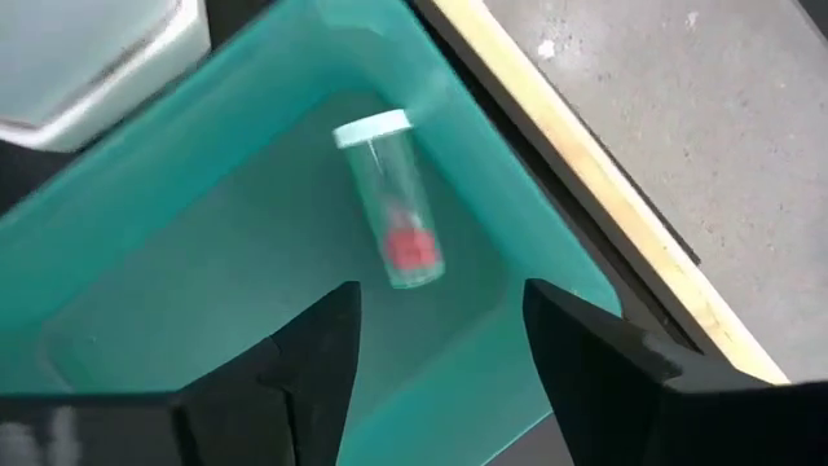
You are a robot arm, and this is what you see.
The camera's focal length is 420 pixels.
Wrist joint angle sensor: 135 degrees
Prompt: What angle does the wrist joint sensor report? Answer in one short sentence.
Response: The wrist joint sensor reports 135 degrees.

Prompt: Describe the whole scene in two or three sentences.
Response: Two black gripper fingers reach in from the bottom of the view over a teal plastic bin. Inside the bin lies a clear tube with a white cap and something red at its other end. A pale wooden strip and a grey, speckled surface are to the right, and part of a whitish object is in the upper left corner.

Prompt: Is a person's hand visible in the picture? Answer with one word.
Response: No

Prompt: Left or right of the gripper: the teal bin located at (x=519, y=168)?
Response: Right, I think.

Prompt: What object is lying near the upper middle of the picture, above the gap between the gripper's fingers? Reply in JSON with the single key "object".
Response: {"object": "clear tube with a white cap"}

